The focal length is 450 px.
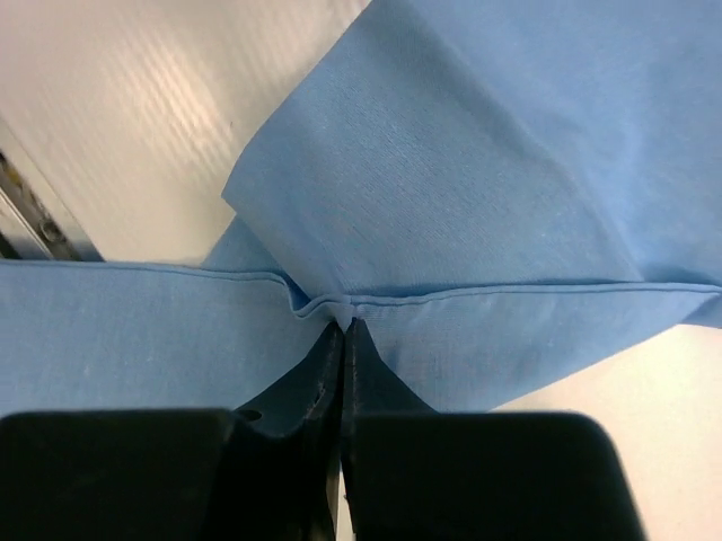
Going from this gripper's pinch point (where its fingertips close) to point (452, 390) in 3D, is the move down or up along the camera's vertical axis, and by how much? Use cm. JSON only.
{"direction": "down", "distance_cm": 2.5}

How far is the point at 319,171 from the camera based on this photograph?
14.1 centimetres

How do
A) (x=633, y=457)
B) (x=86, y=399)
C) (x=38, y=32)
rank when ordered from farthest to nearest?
(x=633, y=457), (x=86, y=399), (x=38, y=32)

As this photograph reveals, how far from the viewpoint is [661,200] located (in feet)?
0.505

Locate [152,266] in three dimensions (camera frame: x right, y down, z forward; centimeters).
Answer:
(-7.0, -0.2, 14.8)

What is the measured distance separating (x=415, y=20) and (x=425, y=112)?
25mm

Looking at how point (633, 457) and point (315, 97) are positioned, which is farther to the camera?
point (633, 457)

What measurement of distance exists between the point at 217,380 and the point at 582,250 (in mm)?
138

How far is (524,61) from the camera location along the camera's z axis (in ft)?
0.441

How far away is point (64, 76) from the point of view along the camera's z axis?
0.127 meters

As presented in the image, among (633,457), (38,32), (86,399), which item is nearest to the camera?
(38,32)

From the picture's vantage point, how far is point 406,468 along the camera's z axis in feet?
0.102

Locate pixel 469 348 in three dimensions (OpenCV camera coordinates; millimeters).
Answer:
(39, 28, 164)

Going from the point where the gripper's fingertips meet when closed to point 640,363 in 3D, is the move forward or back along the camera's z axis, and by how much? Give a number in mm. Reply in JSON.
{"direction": "forward", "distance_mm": 31}

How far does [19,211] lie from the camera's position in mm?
138

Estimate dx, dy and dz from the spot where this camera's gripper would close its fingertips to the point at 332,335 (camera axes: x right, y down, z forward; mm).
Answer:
(-4, -2, -23)

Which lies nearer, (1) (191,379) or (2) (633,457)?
(1) (191,379)

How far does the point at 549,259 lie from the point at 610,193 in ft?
0.098

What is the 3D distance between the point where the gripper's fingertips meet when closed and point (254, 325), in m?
0.034

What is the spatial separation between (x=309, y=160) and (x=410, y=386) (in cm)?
8.8

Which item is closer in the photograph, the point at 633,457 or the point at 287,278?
the point at 287,278

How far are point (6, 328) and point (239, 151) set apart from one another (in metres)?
0.102

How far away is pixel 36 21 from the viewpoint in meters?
0.122

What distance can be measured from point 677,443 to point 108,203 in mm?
248

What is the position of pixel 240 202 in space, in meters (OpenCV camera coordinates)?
(-0.039, -0.023, 0.142)

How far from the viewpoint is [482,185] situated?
0.146 meters

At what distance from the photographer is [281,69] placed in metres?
0.131
